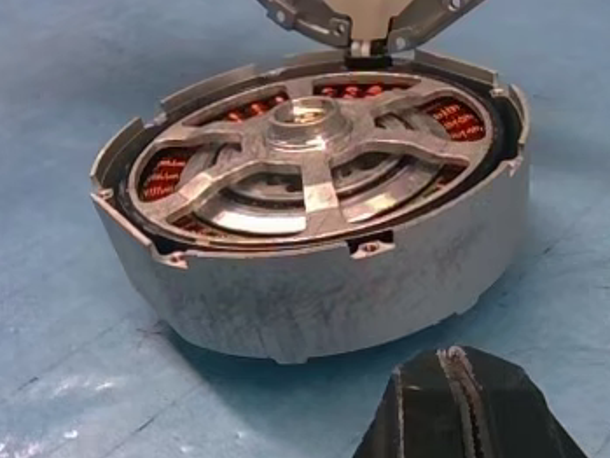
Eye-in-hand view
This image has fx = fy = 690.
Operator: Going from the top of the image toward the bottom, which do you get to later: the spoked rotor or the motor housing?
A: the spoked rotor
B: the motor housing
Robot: B
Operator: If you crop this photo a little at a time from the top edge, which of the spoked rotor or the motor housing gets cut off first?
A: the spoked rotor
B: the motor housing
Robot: A
